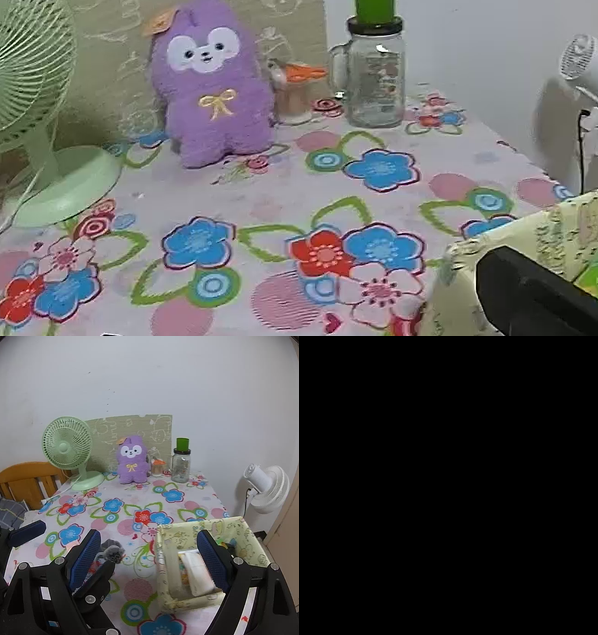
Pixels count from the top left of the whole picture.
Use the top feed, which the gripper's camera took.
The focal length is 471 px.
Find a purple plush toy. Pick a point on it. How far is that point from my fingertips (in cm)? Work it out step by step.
Where the fingertips would meet: at (327, 328), depth ≈ 13.1 cm
Purple plush toy: at (211, 89), depth ≈ 53.1 cm
Forward = object depth − fingertip depth = 53.1 − 13.1 = 40.0 cm
Right of the fingertips ≈ -13.8 cm
Down from the fingertips ≈ -17.3 cm
Total distance = √(forward² + right² + down²) = √(40.0² + (-13.8)² + (-17.3)²) = 45.7 cm
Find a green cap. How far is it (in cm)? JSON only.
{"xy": [374, 3], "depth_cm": 52.8}
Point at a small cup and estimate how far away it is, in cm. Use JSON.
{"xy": [295, 89], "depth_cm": 60.6}
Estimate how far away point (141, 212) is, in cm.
48.4
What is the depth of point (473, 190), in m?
0.477
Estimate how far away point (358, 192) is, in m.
0.488
